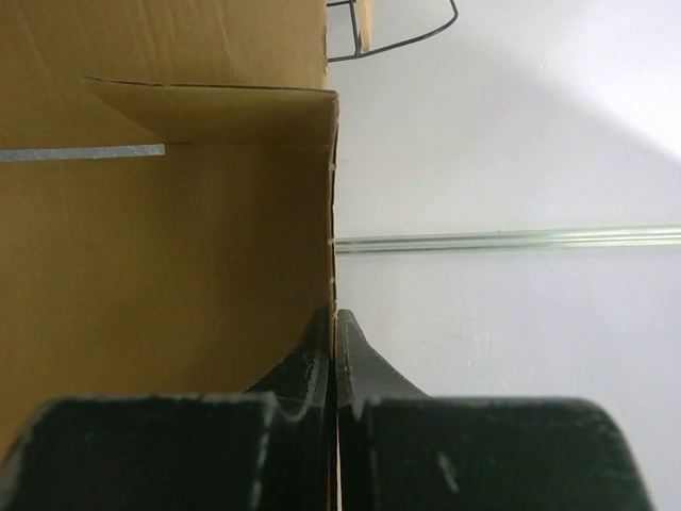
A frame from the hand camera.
> Compute the depth of pixel (x=47, y=317) in camera coordinates.
14.4 centimeters
> Compute the depth of pixel (x=446, y=376) in camera coordinates.
69.2 centimeters
> Compute the depth of pixel (x=417, y=45) in camera coordinates.
58.2 centimeters
> Compute the depth of pixel (x=228, y=139) in camera coordinates.
15.0 centimeters
